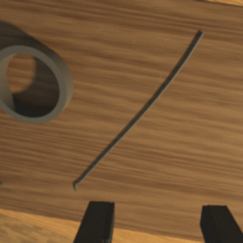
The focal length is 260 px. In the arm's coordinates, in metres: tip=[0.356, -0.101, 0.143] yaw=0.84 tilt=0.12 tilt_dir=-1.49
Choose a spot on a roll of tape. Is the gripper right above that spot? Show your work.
Roll of tape: pixel (7, 95)
Spot straight below the gripper: (162, 78)
Error right in the picture ~ -0.187 m
Error up in the picture ~ -0.032 m
Picture right, in the arm's axes = (cos(yaw), sin(yaw)) = (cos(0.84), sin(0.84)) = (0.667, 0.745)
Picture up, in the arm's axes = (-sin(yaw), cos(yaw)) = (-0.745, 0.667)
Move = error right * picture right + error up * picture up = -0.187 * (0.667, 0.745) + (-0.032) * (-0.745, 0.667) = (-0.101, -0.161) m
Goal = tip + move = (0.356, -0.101) + (-0.101, -0.161) = (0.255, -0.262) m
Length of the move = sqrt((-0.101)**2 + (-0.161)**2) = 0.190 m
Lined up (within 0.02 m)? 0.190 >= 0.02, so no
